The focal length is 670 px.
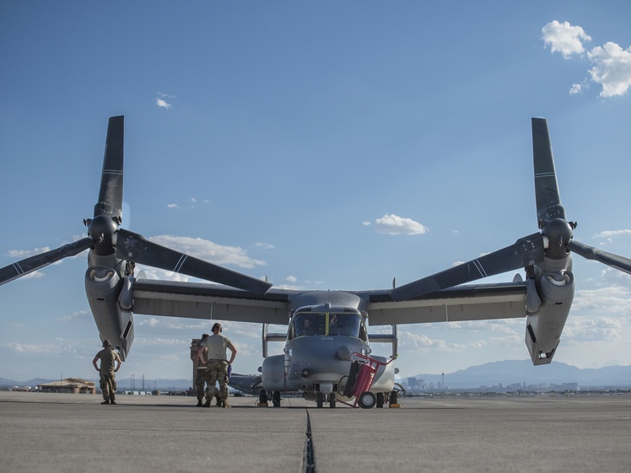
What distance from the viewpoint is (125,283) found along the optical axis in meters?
19.3

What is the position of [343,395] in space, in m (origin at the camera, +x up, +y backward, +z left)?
(-4.02, -16.72, -0.71)

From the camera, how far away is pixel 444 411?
1388 centimetres

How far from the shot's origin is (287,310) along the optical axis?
79.3ft

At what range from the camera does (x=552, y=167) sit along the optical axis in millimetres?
19607

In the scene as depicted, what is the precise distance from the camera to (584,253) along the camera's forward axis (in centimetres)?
1907

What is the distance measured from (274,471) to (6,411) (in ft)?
26.3

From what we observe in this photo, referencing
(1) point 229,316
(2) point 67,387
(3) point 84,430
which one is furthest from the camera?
(2) point 67,387

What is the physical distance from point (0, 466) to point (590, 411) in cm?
1197

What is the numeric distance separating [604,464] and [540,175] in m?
16.6

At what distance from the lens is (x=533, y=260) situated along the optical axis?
62.0 feet

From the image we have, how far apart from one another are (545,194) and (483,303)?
5482mm

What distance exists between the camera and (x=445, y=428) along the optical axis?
24.5ft

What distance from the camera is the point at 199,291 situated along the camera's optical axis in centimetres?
2147

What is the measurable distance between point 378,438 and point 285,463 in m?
2.16

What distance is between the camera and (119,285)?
19.3 m

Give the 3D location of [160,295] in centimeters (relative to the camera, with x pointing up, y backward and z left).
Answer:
(-191, -2158, 498)

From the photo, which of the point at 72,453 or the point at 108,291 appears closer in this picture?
the point at 72,453

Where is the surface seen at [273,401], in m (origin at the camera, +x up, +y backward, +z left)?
(-4.67, -18.73, 1.18)

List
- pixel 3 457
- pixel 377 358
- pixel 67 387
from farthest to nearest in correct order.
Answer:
1. pixel 67 387
2. pixel 377 358
3. pixel 3 457

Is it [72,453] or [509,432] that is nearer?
[72,453]

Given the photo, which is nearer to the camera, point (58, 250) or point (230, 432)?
point (230, 432)

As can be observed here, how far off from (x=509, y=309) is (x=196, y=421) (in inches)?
698
